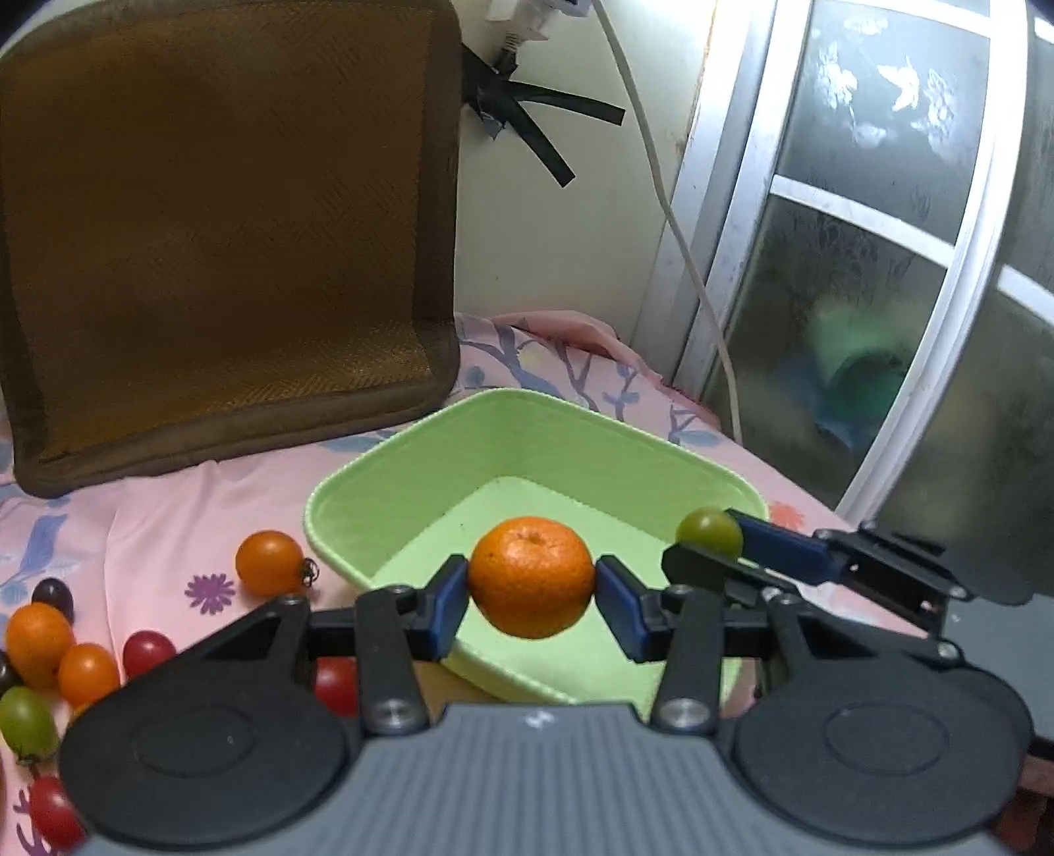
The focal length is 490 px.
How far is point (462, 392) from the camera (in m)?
0.383
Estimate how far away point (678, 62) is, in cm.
38.1
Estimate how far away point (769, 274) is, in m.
0.471
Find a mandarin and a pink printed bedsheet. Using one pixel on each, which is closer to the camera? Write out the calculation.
Mandarin: pixel (532, 575), depth ~ 13.7 cm
Pink printed bedsheet: pixel (144, 551), depth ~ 17.8 cm
Depths: 13.7 < 17.8
Closer to the camera: mandarin
